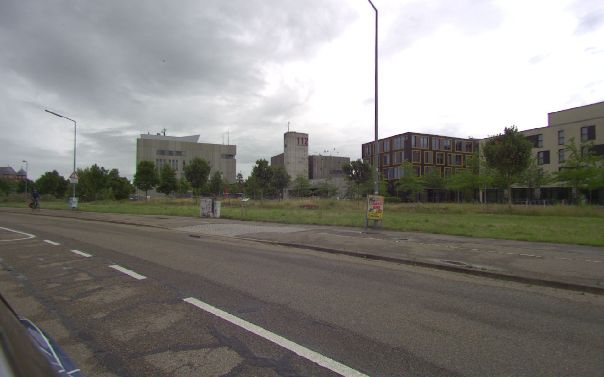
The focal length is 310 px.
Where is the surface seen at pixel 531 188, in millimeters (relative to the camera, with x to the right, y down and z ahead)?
(35948, 197, 48104)

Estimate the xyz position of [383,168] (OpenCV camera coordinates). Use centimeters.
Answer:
(2157, -462, 7870)

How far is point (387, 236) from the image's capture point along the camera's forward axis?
969 cm

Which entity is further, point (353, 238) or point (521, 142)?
point (521, 142)

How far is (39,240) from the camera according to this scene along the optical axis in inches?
431

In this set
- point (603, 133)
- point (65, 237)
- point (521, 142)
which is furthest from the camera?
point (603, 133)

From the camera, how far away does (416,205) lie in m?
26.4

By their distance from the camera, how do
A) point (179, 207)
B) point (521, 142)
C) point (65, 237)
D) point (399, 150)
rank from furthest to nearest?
point (399, 150) → point (179, 207) → point (521, 142) → point (65, 237)

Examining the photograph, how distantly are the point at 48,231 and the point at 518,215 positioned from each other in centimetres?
2672

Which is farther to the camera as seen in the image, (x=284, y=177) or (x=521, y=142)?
(x=284, y=177)

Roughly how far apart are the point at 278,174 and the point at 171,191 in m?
30.7

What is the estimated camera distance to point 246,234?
11.5 meters

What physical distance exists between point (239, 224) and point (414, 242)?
9.57 m

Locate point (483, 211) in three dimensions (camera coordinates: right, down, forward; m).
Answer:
(13.19, 1.67, 22.21)

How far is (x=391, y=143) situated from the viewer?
75.8 meters

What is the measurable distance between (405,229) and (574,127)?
57.8 m

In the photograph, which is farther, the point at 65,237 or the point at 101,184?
the point at 101,184

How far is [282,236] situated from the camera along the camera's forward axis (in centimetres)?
1030

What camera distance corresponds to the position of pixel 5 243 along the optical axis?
1036 cm

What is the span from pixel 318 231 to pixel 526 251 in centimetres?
629

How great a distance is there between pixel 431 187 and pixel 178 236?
2110 inches

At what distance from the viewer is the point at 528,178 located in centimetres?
4704

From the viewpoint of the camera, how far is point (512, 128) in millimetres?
21311
